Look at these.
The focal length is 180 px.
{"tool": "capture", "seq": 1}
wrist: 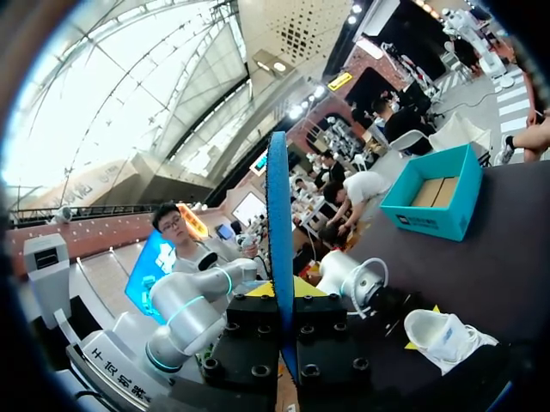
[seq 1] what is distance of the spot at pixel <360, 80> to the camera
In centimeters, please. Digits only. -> 410
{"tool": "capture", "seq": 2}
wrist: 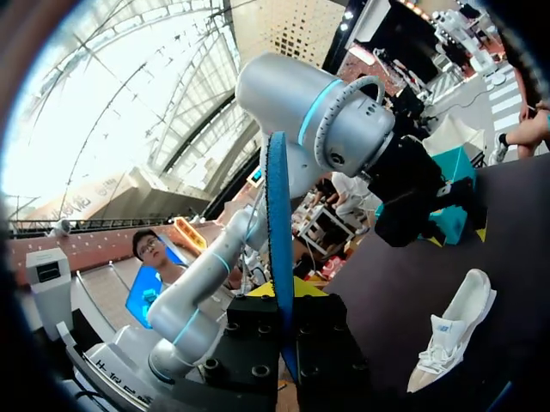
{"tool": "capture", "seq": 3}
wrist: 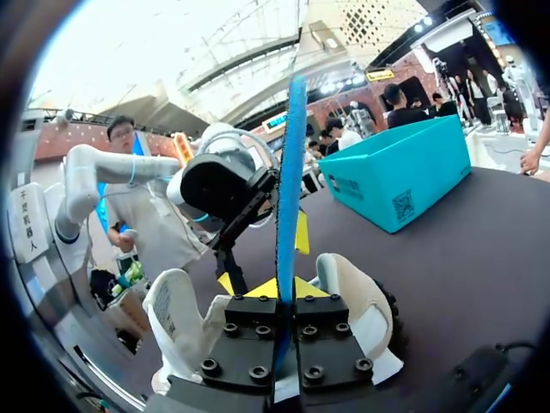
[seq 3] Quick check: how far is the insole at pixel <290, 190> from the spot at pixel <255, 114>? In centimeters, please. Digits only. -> 764
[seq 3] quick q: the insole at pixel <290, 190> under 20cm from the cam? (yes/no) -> Yes
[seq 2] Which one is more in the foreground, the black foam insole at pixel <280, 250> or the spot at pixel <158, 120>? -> black foam insole at pixel <280, 250>
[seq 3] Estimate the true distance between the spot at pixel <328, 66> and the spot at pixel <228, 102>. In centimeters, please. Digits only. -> 414
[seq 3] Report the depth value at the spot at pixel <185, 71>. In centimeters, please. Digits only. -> 364
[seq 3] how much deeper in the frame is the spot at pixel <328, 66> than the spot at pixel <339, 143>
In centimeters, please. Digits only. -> 299
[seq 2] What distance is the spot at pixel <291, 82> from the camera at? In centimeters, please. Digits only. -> 15
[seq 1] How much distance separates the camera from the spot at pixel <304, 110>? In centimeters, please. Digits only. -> 601
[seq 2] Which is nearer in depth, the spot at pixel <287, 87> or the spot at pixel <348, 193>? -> spot at pixel <287, 87>
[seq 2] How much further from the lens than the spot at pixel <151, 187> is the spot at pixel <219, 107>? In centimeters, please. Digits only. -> 143
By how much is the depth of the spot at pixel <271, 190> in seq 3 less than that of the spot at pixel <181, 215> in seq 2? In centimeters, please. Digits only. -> 607
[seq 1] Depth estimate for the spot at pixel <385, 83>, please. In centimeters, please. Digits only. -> 369
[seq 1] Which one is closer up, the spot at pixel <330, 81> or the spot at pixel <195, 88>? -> spot at pixel <195, 88>
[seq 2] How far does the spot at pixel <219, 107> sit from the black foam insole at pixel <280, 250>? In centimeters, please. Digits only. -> 719
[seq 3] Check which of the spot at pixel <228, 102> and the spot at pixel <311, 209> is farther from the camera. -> spot at pixel <228, 102>
